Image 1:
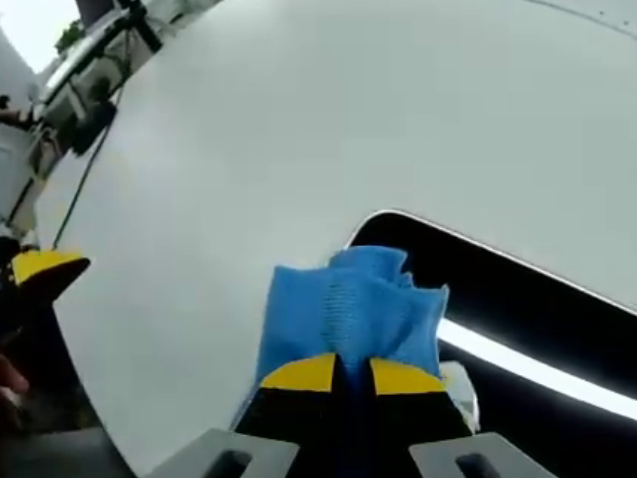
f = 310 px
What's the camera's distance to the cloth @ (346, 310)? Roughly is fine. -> about 114 mm
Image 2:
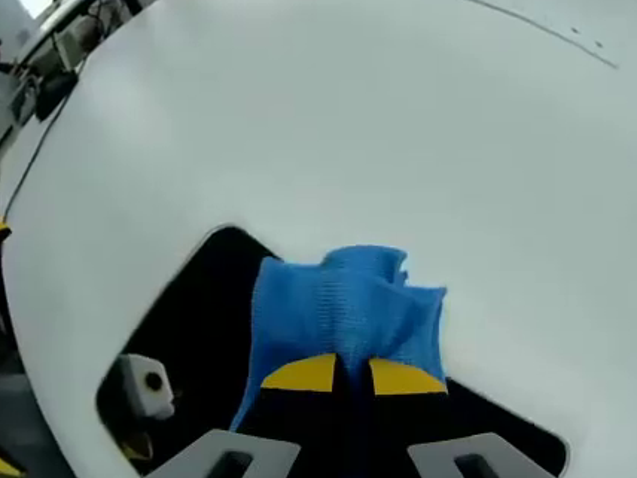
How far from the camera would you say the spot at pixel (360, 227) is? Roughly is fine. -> about 163 mm
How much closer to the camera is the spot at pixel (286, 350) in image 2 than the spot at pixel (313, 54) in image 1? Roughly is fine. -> 142 mm
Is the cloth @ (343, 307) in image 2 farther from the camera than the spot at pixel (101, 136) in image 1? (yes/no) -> no
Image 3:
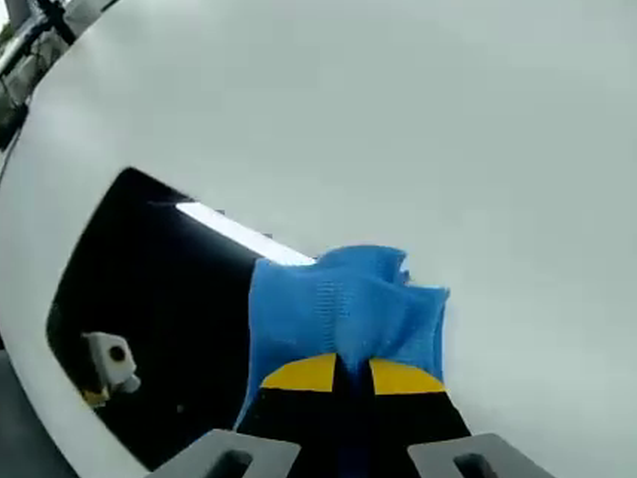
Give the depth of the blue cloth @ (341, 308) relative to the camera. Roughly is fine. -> about 114 mm
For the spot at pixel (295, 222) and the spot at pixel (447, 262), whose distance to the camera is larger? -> the spot at pixel (295, 222)
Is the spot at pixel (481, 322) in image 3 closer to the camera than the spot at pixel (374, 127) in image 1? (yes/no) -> yes
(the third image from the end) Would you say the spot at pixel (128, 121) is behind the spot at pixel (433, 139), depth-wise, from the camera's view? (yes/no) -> yes
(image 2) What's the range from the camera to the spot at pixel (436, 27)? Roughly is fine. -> about 223 mm
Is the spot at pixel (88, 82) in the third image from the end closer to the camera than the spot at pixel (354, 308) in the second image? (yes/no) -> no
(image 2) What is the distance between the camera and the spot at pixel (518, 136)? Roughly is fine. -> about 165 mm
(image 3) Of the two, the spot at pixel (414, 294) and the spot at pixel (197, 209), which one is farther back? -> the spot at pixel (197, 209)
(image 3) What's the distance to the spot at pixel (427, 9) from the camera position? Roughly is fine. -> about 219 mm
